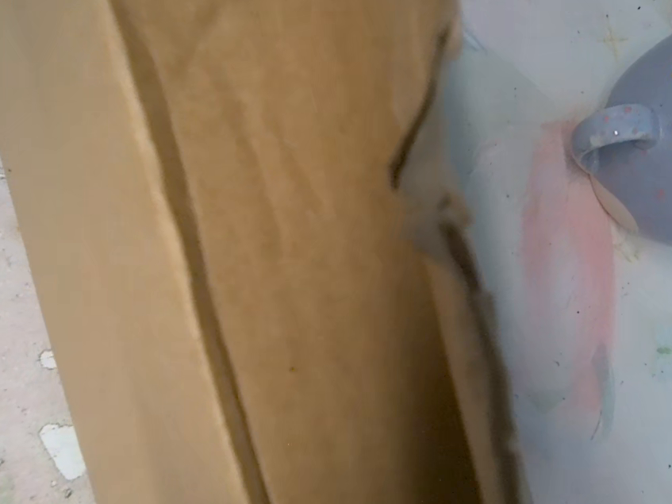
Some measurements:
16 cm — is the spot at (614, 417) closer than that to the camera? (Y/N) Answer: N
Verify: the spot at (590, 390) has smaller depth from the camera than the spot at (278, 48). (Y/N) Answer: N
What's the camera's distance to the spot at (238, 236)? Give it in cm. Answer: roughly 6.7 cm
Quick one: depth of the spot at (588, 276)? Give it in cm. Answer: roughly 31.9 cm
